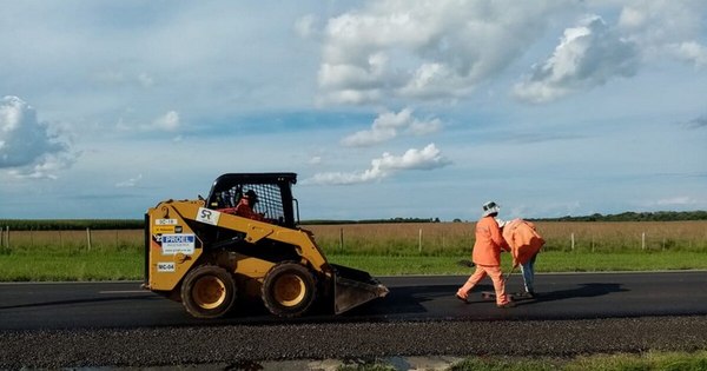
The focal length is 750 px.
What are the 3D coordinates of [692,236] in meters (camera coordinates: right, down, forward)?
(14.89, 2.23, 32.75)

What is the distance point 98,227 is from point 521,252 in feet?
218

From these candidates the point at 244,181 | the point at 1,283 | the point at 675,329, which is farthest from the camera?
the point at 1,283

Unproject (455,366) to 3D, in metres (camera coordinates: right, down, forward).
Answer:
(1.01, 1.79, 7.37)

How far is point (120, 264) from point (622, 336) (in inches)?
651

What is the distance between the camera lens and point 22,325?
34.3 feet

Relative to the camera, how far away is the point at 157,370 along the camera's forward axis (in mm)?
7582

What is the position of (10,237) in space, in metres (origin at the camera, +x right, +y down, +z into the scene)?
(-14.88, 2.25, 32.28)

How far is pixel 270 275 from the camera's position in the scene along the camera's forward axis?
10812mm

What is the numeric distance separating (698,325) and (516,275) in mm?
8132

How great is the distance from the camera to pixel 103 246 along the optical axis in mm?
29594

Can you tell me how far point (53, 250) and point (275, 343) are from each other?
75.3ft

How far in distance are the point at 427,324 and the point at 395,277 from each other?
7.39m

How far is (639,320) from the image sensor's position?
1017cm

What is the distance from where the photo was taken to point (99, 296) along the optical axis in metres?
13.7

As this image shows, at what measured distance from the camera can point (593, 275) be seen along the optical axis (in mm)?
18062

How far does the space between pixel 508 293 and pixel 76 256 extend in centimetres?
1826

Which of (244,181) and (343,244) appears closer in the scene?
(244,181)

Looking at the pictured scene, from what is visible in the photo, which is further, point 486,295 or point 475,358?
point 486,295

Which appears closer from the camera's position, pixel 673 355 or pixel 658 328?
pixel 673 355

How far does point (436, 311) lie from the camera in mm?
11516

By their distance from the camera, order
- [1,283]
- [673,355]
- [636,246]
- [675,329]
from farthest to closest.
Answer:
1. [636,246]
2. [1,283]
3. [675,329]
4. [673,355]

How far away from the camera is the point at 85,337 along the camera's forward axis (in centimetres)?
905
